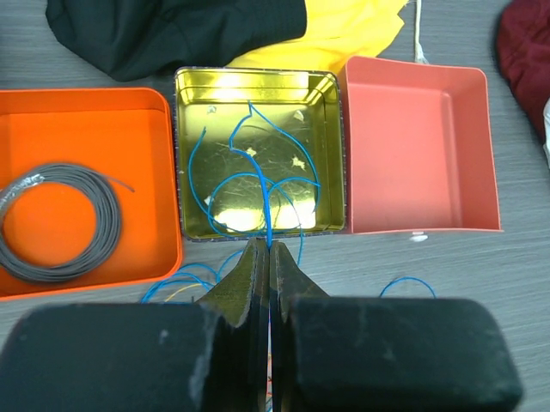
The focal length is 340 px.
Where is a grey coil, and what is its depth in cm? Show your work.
Location: (81, 178)
Opposite edges: (61, 163), (61, 281)
Span in pixels = 281 - 163 = 118 px
Physical span: about 11.9 cm
Depth = focal length * physical span / span in pixels = 340 * 11.9 / 118 = 34.3 cm
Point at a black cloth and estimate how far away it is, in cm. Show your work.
Location: (132, 39)
Opposite edges: (58, 40), (286, 40)
Span in pixels = 286 - 58 = 228 px
Physical span: about 23.4 cm
Depth = focal length * physical span / span in pixels = 340 * 23.4 / 228 = 34.9 cm
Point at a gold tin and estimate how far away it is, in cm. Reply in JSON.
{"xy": [298, 100], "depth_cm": 39.6}
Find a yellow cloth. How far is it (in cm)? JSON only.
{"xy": [345, 27], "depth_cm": 39.5}
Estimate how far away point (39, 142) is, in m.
0.346
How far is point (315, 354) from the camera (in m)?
0.031
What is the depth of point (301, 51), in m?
0.393
